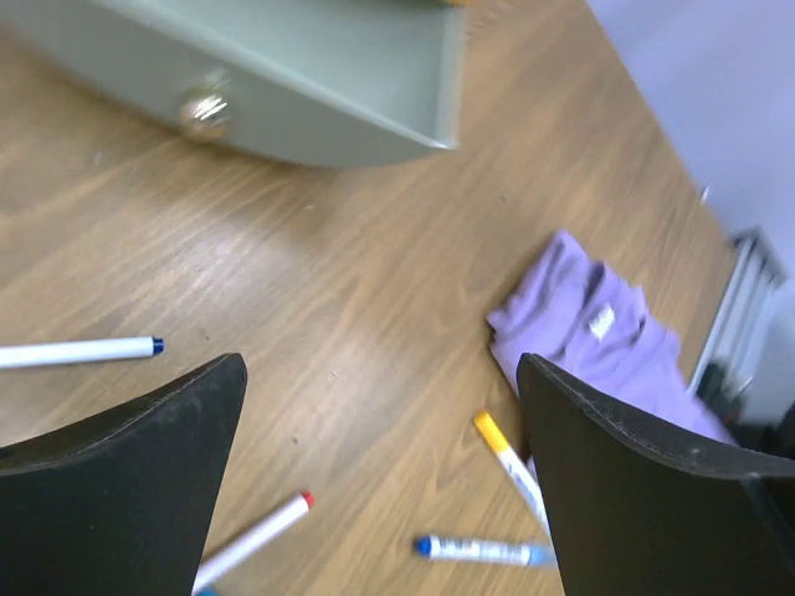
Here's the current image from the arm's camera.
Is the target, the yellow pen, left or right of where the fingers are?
right
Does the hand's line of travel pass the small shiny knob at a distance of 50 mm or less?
no
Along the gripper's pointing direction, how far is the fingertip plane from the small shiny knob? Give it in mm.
roughly 122 mm
